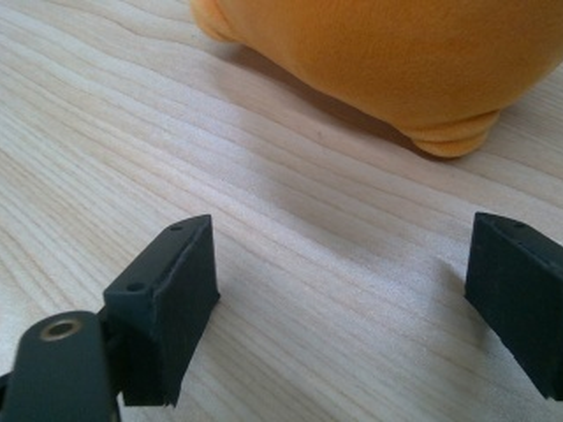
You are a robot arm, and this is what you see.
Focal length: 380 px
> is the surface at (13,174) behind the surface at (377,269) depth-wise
Yes
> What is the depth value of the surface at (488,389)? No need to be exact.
9 cm
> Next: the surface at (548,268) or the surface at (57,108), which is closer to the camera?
The surface at (548,268)
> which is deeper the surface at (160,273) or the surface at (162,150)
The surface at (162,150)
